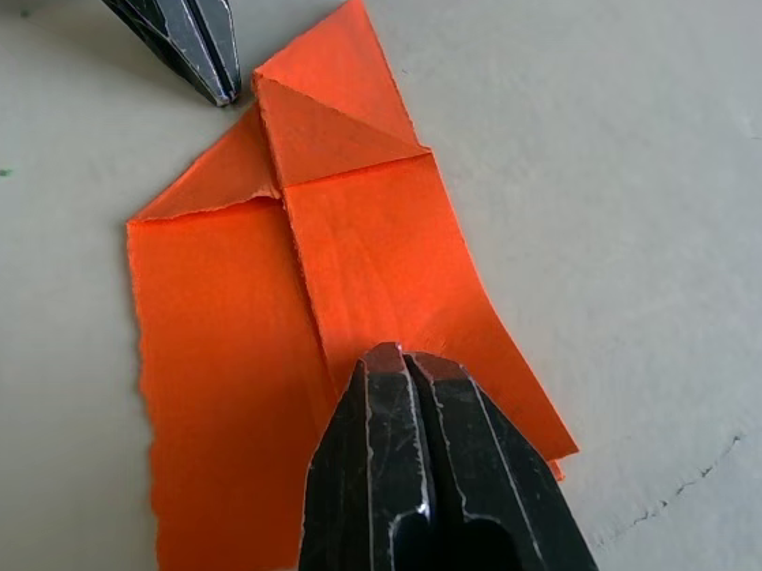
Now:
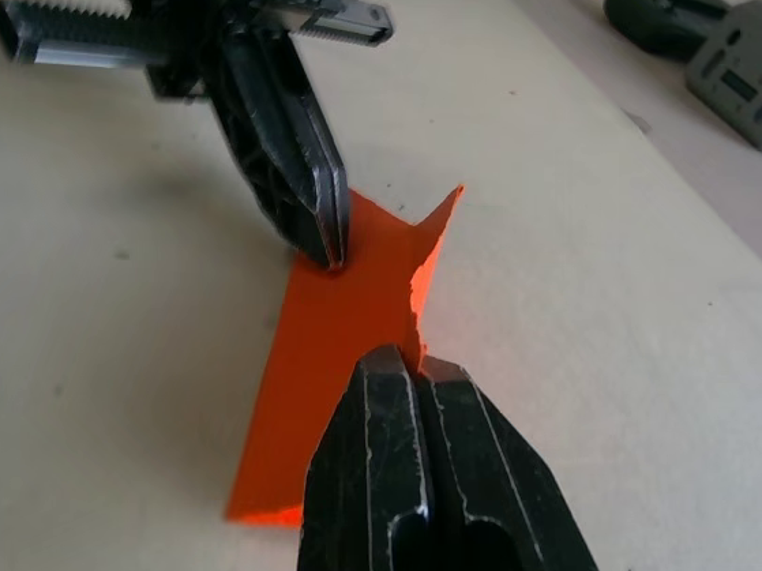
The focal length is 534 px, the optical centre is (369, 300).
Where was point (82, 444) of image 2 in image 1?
[8, 429]
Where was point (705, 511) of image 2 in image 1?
out of view
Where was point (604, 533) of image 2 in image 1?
[704, 387]
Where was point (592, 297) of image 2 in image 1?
[656, 67]
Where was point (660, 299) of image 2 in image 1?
[759, 42]
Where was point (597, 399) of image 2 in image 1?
[678, 208]
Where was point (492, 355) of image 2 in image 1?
[522, 183]
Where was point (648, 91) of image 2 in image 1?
out of view
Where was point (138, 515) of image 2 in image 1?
[90, 499]
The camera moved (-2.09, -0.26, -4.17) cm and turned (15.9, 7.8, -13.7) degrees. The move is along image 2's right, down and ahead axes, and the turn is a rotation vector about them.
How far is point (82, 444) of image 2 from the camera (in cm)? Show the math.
Match in image 1: (8, 429)
Lens distortion: small
With the camera's turn undone = (8, 429) rotated by (-15.9, -7.8, 13.7) degrees = (-199, 503)
Disparity in x = -199 - 82 = -281 px
Pixels from centre = -199 - 369 = -568 px
Depth = (focal length · move right - pixels from centre · move ahead) / disparity = (534 · (-2.09) - (-568) · (-4.17)) / (-281) = (-1116.06 - 2368.56) / (-281) = -3484.62 / (-281) = 12.4 cm
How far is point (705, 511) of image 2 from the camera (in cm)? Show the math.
Match in image 1: out of view, so can't triangulate
Depth ≈ 16.8 cm
